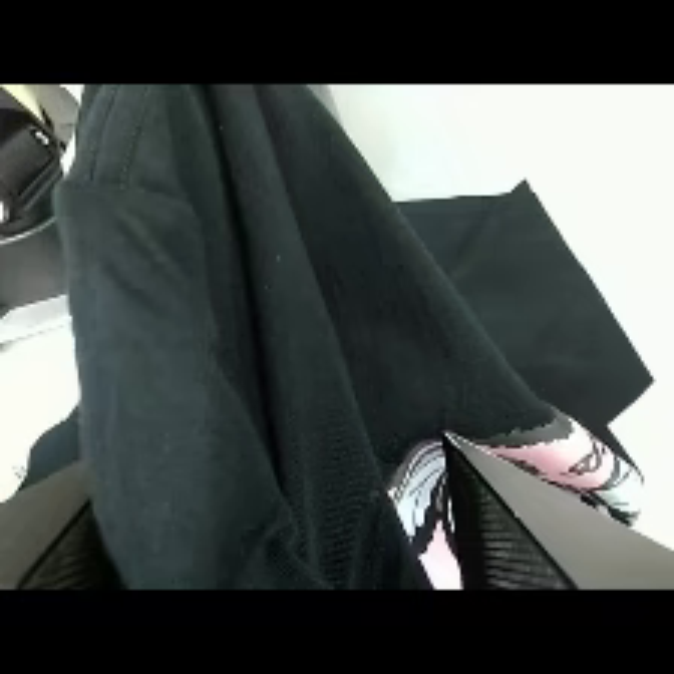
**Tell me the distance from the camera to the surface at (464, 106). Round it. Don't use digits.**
Twenty-six inches

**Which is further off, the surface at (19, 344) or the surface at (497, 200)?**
The surface at (19, 344)

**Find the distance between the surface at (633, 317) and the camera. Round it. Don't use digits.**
Sixteen inches

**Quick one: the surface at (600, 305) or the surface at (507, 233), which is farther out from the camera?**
The surface at (507, 233)

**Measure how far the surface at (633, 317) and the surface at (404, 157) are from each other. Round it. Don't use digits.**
Twelve inches

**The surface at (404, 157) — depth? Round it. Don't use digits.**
Twenty-five inches

